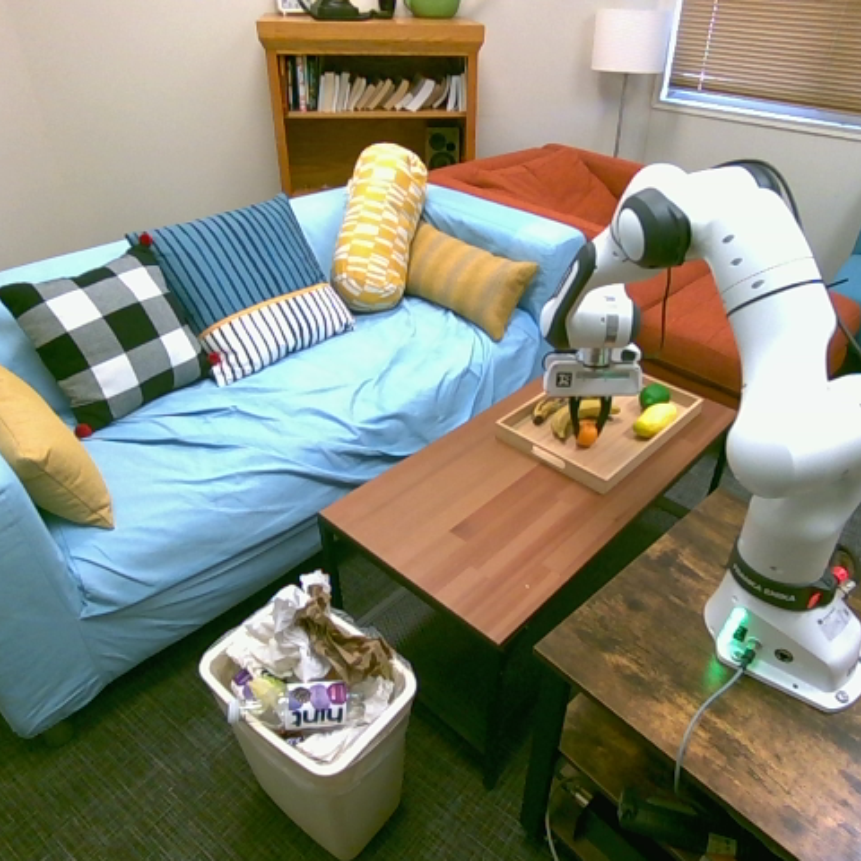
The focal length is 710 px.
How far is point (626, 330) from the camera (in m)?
1.279
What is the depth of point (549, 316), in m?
1.282
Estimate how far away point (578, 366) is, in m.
1.428
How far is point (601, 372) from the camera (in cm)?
143.7
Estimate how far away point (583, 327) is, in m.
1.267
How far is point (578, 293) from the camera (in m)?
1.183
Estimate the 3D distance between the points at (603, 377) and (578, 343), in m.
0.178
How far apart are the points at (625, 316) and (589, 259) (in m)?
0.175
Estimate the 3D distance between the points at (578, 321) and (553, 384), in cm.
21.0
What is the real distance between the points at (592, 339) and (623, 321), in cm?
6.2
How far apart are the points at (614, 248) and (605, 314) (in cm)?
18.4
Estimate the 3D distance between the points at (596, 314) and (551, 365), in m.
0.184
